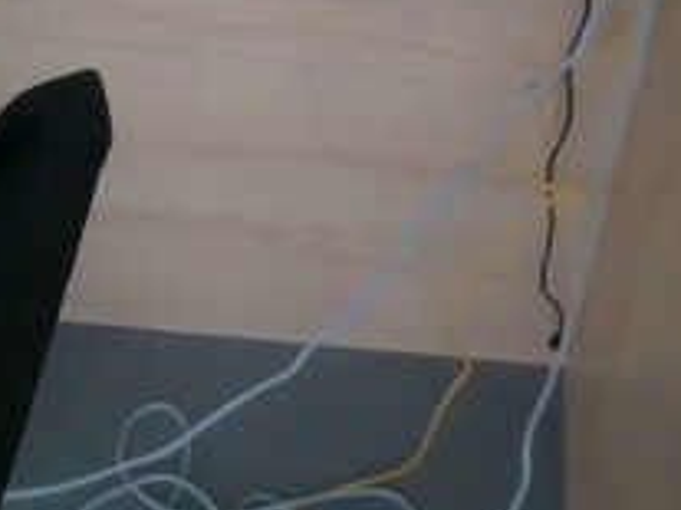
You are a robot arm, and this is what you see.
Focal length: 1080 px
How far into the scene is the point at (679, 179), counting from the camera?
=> About 79.2 cm from the camera.
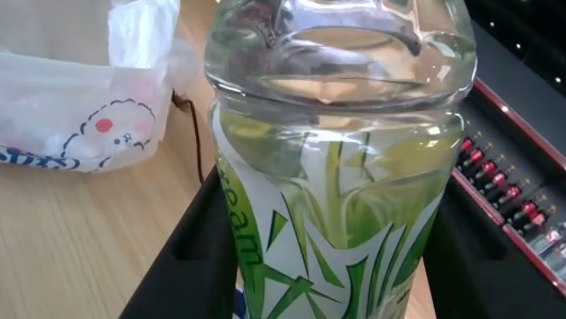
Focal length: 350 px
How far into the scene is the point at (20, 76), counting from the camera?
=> About 23.2 cm from the camera.
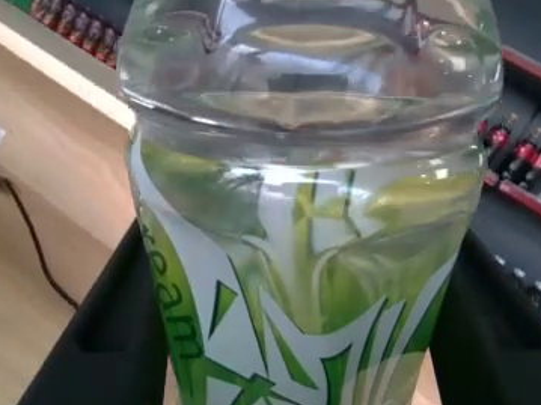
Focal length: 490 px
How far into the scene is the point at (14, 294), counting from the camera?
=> About 38.6 cm from the camera.
